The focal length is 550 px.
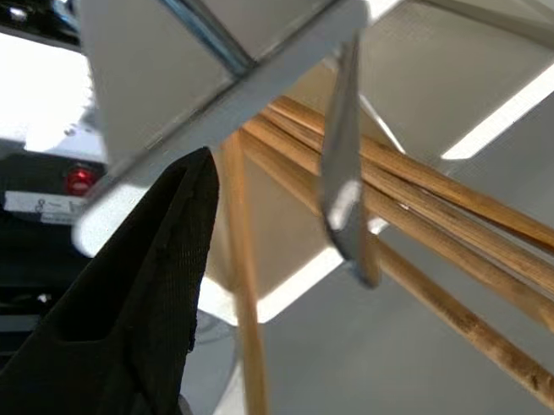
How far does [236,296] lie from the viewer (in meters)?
0.186

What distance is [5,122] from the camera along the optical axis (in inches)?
18.65

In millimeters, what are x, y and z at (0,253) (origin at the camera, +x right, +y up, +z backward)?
(-276, -45, -615)

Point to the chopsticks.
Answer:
(479, 277)

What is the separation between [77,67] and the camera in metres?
0.461

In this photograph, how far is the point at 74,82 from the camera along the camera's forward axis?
467mm

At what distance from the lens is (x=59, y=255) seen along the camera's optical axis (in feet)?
2.090

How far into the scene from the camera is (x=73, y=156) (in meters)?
0.513

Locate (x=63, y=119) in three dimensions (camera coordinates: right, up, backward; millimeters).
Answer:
(-173, 73, -486)

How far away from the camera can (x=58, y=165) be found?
0.515 m

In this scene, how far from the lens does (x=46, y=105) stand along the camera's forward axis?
18.58 inches
